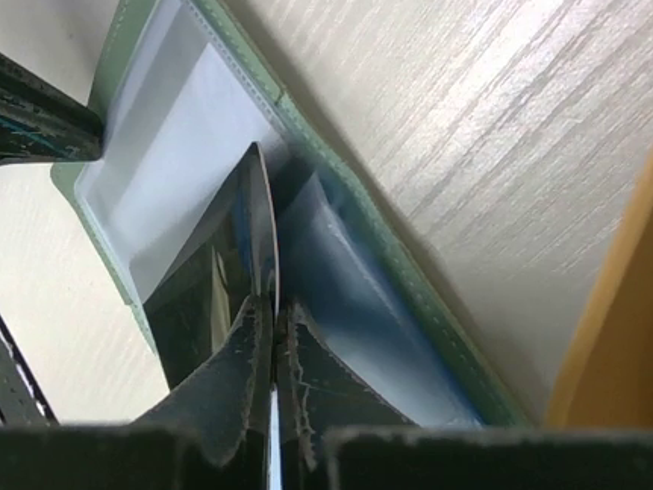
Query: Which is farther out, pixel (x=474, y=299) or pixel (x=149, y=144)?
Result: Pixel (x=149, y=144).
Query: Which is farther out, pixel (x=14, y=37) or pixel (x=640, y=106)?
Result: Pixel (x=14, y=37).
Query: Less than 6 centimetres from the camera: is that where pixel (x=470, y=137) is? (yes/no)
Result: No.
